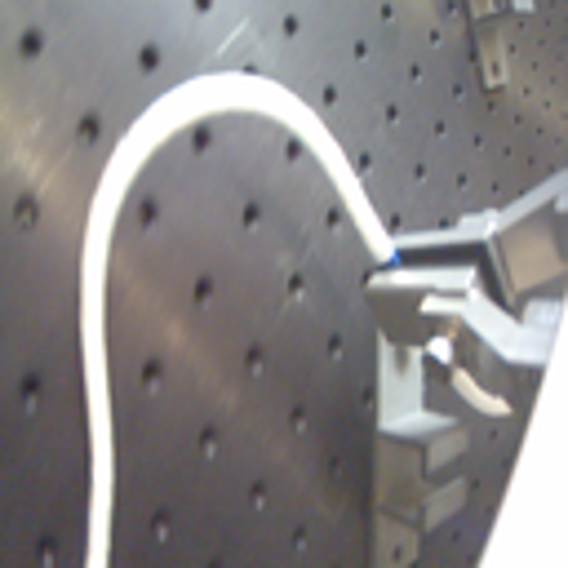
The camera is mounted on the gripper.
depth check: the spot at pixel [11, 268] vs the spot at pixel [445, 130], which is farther spot at pixel [445, 130]
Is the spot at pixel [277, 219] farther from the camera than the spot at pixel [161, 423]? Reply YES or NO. YES
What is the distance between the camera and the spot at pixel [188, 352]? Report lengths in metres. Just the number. 0.139
